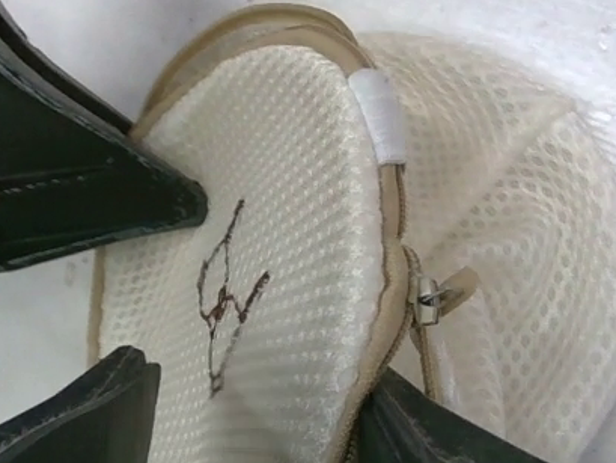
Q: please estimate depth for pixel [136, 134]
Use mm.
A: 230 mm.
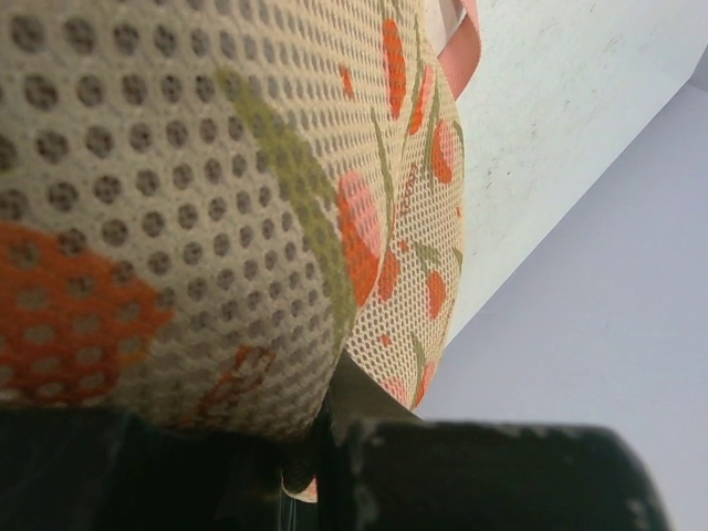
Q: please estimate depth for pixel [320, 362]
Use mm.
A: 83 mm.
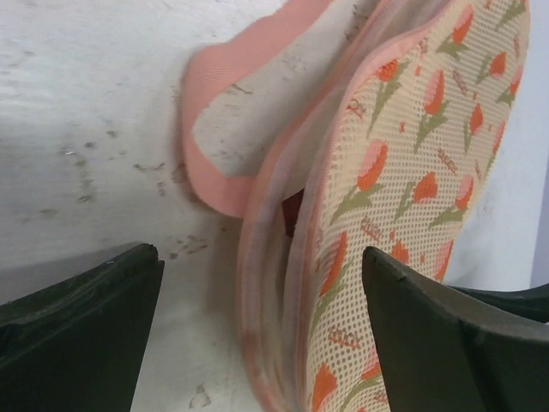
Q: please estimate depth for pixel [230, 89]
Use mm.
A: 170 mm.
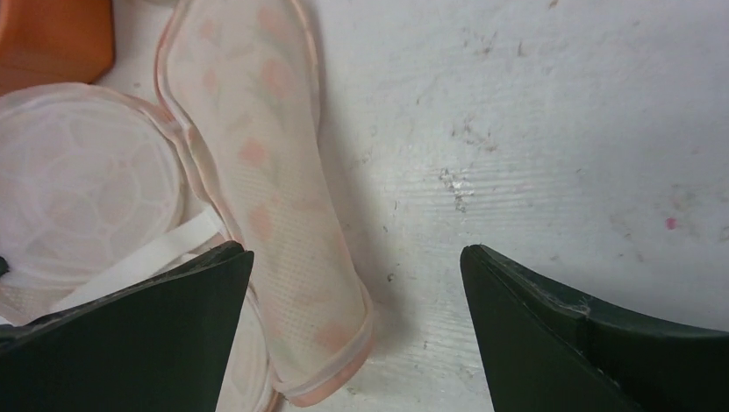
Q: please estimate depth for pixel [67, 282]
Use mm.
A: 272 mm.
